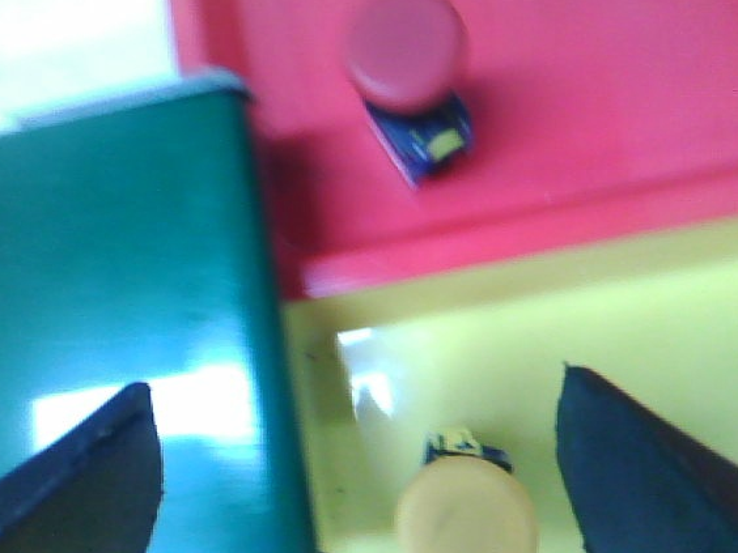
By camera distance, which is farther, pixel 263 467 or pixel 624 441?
pixel 263 467

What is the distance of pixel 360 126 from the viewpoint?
269 millimetres

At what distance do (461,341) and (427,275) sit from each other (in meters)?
0.040

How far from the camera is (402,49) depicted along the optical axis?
188mm

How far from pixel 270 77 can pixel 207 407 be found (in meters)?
0.150

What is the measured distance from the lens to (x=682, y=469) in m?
0.081

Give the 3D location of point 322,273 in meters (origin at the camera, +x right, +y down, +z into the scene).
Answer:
(-0.017, -0.001, 0.233)

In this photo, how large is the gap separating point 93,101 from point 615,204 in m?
0.179

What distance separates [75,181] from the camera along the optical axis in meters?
0.205

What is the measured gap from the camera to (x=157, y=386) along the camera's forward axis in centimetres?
19.6

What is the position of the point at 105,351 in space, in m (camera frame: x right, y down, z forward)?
(-0.081, 0.023, 0.199)

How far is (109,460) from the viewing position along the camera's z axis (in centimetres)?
9.3

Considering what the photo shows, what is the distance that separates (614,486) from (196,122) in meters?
0.161

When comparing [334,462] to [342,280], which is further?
[334,462]

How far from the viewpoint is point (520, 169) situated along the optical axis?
0.260m

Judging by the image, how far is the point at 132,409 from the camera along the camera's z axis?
101 millimetres

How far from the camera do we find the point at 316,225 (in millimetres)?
266

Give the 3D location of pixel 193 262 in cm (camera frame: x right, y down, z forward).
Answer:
(-5.5, -0.4, 19.8)

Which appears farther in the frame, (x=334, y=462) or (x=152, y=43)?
(x=152, y=43)

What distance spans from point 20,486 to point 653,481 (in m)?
0.079

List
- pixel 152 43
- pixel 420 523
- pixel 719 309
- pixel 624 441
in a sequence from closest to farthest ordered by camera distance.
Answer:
pixel 624 441
pixel 420 523
pixel 719 309
pixel 152 43

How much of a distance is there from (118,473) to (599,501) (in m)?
0.072

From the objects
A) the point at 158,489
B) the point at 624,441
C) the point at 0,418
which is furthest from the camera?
the point at 0,418
